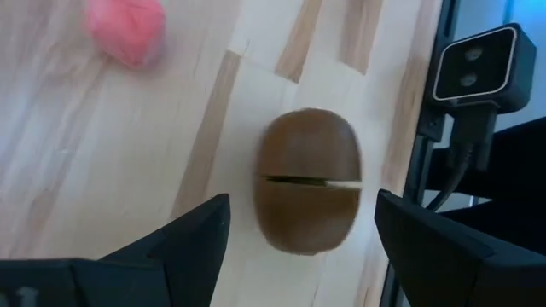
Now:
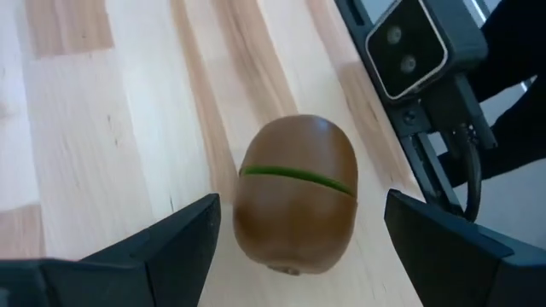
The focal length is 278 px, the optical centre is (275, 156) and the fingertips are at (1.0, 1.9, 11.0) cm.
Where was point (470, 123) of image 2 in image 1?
[477, 146]
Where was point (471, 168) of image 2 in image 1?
[451, 180]
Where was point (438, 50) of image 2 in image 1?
[500, 79]
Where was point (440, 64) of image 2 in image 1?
[492, 91]
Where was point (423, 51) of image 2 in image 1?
[487, 75]
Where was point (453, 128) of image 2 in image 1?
[461, 144]
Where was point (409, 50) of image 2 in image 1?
[476, 70]
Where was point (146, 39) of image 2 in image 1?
out of view
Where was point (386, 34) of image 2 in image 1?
[467, 50]
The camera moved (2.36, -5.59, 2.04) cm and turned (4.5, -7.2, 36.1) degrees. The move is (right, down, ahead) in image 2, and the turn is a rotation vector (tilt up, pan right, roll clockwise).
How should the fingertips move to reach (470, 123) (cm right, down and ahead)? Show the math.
Match in image 1: (477, 146)
Lens distortion: small
With the camera's turn undone = (477, 146) rotated by (-4.5, 7.2, -36.1) degrees = (486, 29)
Parallax in y = 29 - 123 = -94 px
Pixels from centre = 29 - 156 = -127 px
Depth = (focal length * move down - pixels from centre * move ahead) / parallax = (278 * (-5.59) - (-127) * 2.04) / (-94) = (-1554.02 - (-259.08)) / (-94) = -1294.94 / (-94) = 13.8 cm
Right of the camera = (x - centre x) * depth / focal length = (470 - 275) * 13.8 / 278 = 9.7 cm
Down from the camera = (y - centre y) * depth / focal length = (123 - 156) * 13.8 / 278 = -1.6 cm
From the fingertips = (right, down, depth) - fingertips = (9.7, -1.6, 13.8) - (1.0, 1.9, 11.0) = (8.7, -3.5, 2.8) cm
Between the fingers? no
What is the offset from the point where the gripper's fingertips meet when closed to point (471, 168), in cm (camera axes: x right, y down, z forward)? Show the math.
Match in image 1: (451, 180)
Lens distortion: small
With the camera's turn undone = (451, 180) rotated by (-4.5, 7.2, -36.1) degrees = (486, 74)
Parallax in y = 74 - 168 = -94 px
Pixels from centre = 74 - 156 = -82 px
Depth = (focal length * move down - pixels from centre * move ahead) / parallax = (278 * (-5.59) - (-82) * 2.04) / (-94) = (-1554.02 - (-167.28)) / (-94) = -1386.74 / (-94) = 14.8 cm
Right of the camera = (x - centre x) * depth / focal length = (471 - 275) * 14.8 / 278 = 10.4 cm
Down from the camera = (y - centre y) * depth / focal length = (168 - 156) * 14.8 / 278 = 0.6 cm
From the fingertips = (right, down, depth) - fingertips = (10.4, 0.6, 14.8) - (1.0, 1.9, 11.0) = (9.4, -1.3, 3.8) cm
Between the fingers? no
